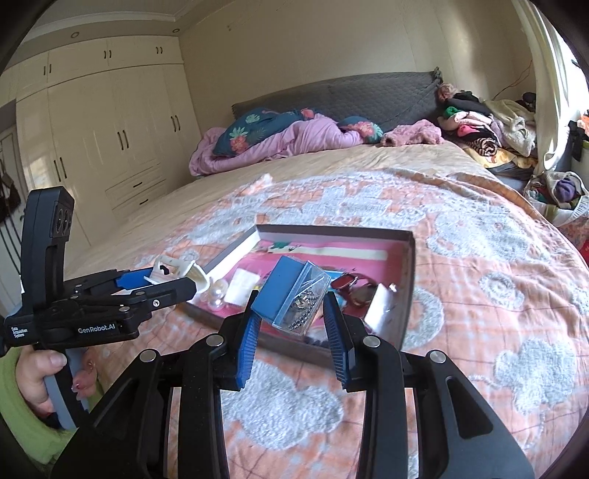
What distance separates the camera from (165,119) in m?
2.116

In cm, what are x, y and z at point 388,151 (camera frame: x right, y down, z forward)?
(52.3, -49.7, 109.2)

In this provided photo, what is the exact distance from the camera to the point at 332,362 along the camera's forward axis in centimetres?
19.2

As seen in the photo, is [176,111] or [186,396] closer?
[186,396]

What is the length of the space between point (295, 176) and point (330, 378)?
2.890 ft

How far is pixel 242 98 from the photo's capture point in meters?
2.202

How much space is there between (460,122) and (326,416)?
1.688 m

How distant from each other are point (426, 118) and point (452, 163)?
113.6cm

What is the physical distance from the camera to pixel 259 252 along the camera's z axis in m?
0.433

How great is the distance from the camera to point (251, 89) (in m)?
2.105

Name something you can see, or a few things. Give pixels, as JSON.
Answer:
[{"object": "small blue-and-clear plastic case", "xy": [295, 299]}]

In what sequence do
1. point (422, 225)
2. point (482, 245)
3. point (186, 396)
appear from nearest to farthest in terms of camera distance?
point (186, 396), point (482, 245), point (422, 225)

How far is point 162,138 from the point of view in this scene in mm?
2139

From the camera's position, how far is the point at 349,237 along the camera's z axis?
376 millimetres

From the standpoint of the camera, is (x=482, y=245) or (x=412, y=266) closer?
(x=412, y=266)

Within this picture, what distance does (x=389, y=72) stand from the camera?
151.6cm

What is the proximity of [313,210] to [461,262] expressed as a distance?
14.26 inches

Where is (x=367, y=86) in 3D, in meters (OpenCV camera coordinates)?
(0.664, -1.382, 1.579)
